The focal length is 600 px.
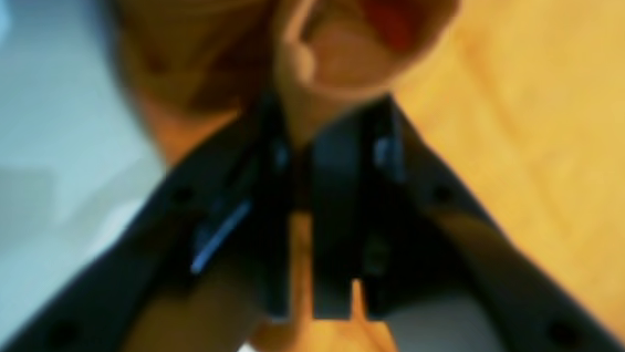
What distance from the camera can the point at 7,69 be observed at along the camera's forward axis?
0.116m

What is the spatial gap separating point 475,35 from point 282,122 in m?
0.089

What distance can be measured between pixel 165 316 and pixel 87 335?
0.034 ft

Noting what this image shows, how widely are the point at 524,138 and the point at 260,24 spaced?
4.27 inches

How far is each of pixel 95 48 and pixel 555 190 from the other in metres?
0.159

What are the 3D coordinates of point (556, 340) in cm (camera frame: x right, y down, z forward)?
(2.6, 1.8, 6.6)

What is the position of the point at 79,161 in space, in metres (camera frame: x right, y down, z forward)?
(-0.049, -0.003, 0.128)

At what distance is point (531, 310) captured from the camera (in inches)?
2.64

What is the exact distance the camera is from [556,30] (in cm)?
18.8

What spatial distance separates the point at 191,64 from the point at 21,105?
0.113 feet

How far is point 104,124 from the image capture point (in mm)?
129

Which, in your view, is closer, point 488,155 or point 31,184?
point 31,184

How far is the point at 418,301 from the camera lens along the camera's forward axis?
89 mm

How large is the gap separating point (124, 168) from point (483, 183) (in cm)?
11.0

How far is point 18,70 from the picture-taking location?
0.117 m

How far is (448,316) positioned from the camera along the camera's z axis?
78mm

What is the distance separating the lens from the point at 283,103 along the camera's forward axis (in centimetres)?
10.5

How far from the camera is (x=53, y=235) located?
0.422 ft

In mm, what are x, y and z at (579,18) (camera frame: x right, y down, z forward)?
(88, -52, 193)
